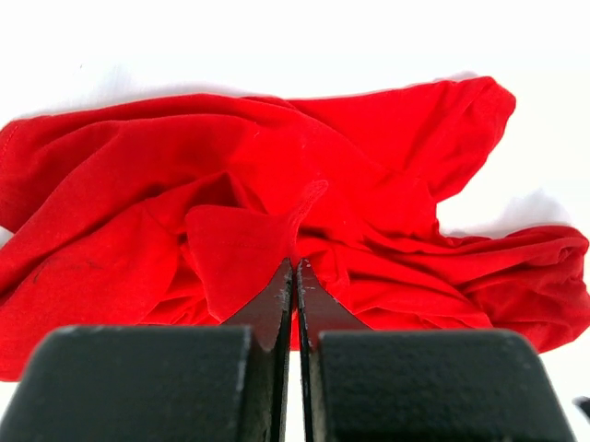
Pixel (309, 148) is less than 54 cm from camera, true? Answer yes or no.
Yes.
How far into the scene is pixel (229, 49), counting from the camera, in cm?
22.5 cm.
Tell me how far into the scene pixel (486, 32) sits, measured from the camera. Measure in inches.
10.9 in.
